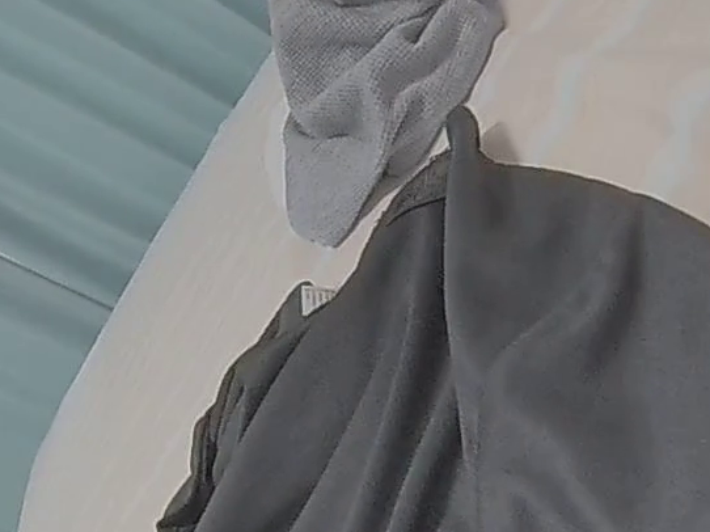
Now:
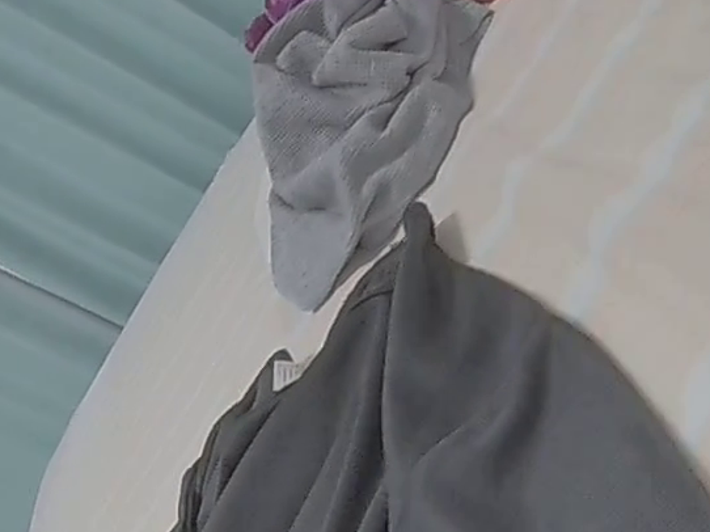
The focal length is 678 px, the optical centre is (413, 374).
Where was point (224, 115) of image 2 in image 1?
[217, 88]
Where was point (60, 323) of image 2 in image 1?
[51, 305]
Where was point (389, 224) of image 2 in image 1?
[423, 143]
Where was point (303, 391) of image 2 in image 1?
[338, 311]
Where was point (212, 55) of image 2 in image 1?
[204, 29]
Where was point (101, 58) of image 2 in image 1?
[90, 31]
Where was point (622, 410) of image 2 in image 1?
out of view
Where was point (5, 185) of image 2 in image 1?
out of view
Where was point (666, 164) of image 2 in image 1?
out of view
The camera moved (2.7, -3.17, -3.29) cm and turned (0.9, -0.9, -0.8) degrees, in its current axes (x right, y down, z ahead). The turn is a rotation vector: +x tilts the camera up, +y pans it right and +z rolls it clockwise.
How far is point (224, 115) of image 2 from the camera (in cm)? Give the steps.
Match in image 1: (217, 88)
Lens distortion: too large to triangulate
Depth ≈ 151.6 cm
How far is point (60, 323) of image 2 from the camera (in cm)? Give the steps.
Match in image 1: (51, 305)
Lens distortion: too large to triangulate
Depth ≈ 165.7 cm
